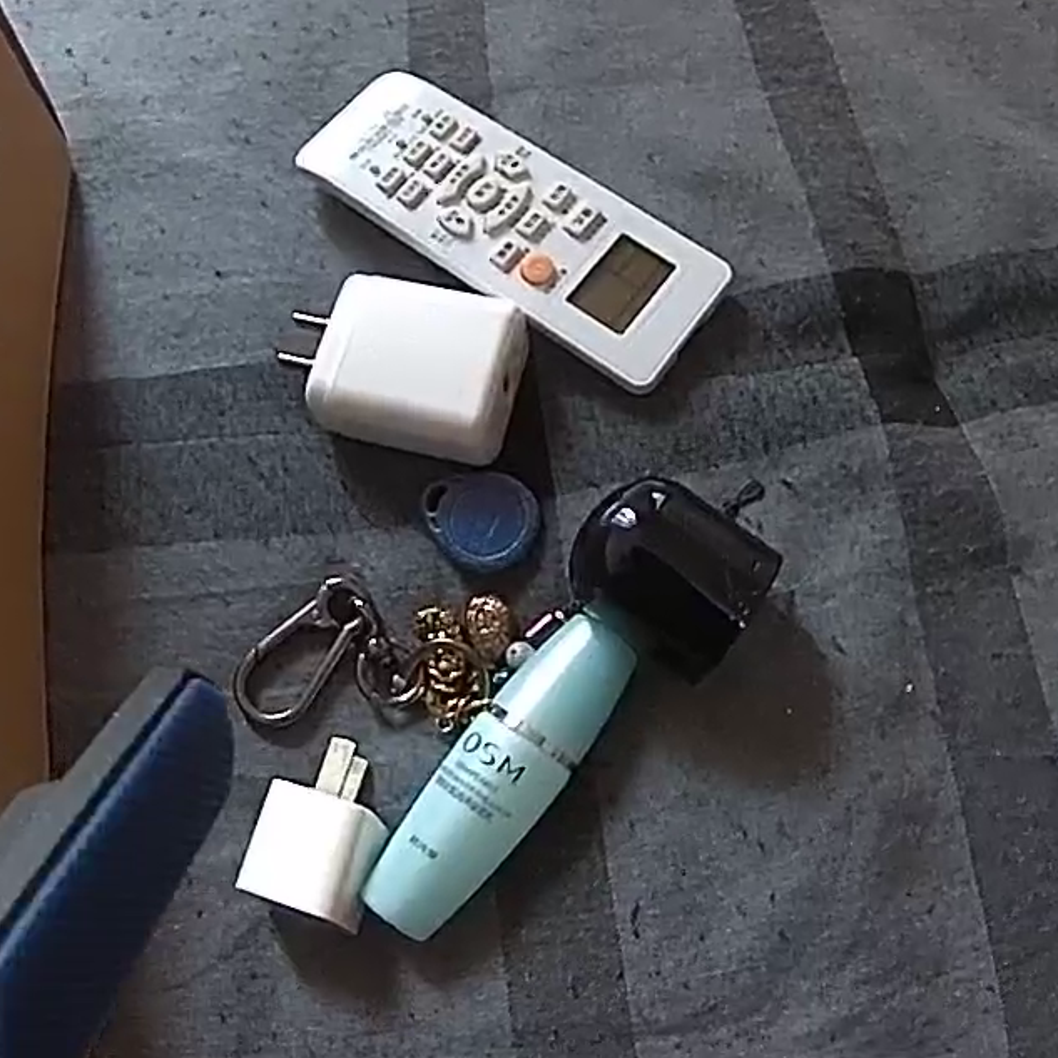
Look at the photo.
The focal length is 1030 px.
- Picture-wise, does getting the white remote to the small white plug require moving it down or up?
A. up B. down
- B. down
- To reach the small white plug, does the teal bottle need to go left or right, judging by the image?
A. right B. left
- B. left
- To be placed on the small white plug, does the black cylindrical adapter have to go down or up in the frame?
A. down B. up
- A. down
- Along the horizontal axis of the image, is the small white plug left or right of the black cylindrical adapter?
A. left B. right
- A. left
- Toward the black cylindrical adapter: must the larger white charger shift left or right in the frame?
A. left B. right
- B. right
